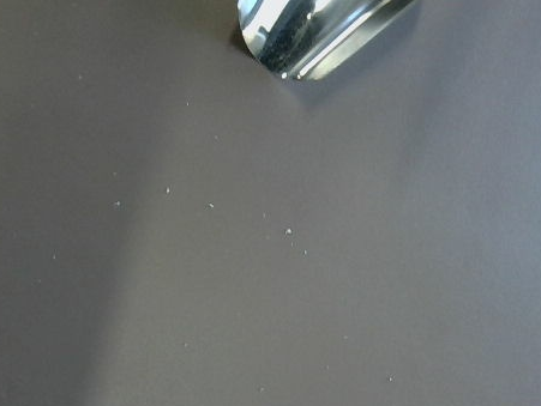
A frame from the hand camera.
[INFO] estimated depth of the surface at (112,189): 35 centimeters
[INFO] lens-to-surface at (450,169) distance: 36 centimeters
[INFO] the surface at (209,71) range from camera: 35 centimeters
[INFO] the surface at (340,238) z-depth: 36 centimeters
